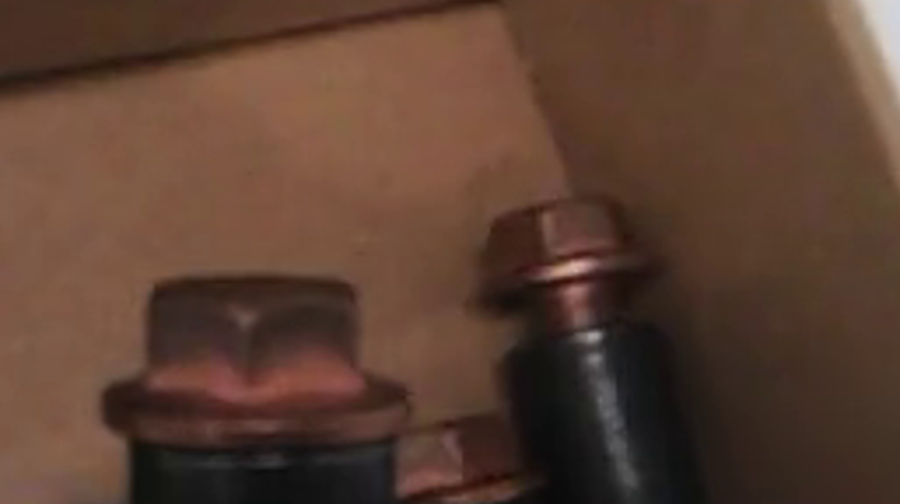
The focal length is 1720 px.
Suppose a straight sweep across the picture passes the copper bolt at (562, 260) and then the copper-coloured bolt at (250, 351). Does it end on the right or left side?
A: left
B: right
A
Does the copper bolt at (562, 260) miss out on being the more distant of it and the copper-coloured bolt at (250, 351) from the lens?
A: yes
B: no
B
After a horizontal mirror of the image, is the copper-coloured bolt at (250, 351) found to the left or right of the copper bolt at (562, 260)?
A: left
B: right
B
